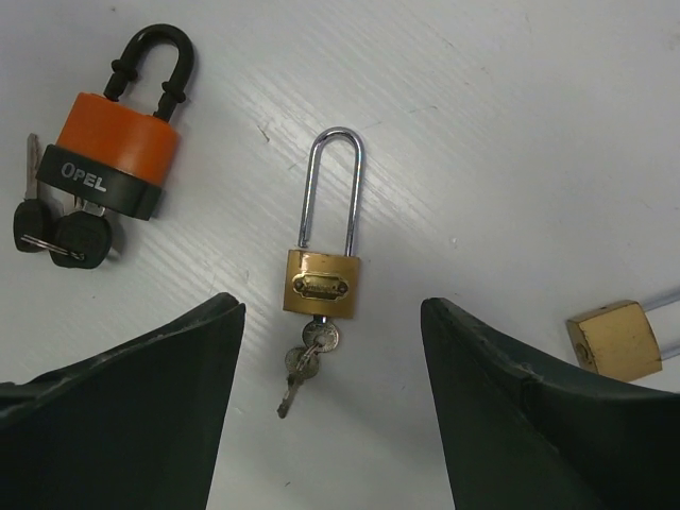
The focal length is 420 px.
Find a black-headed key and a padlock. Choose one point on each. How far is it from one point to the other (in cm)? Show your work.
Black-headed key: at (83, 233), depth ~ 17.5 cm
Padlock: at (109, 158), depth ~ 16.6 cm
Offset across the image ~ 3.4 cm
Depth offset = 17.5 - 16.6 = 0.9 cm
Straight-line distance = sqrt(offset across the image**2 + depth offset**2) = sqrt(3.4**2 + 0.9**2) = 3.5 cm
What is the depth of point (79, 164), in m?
0.165
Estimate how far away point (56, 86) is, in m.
0.190
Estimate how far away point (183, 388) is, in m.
0.093
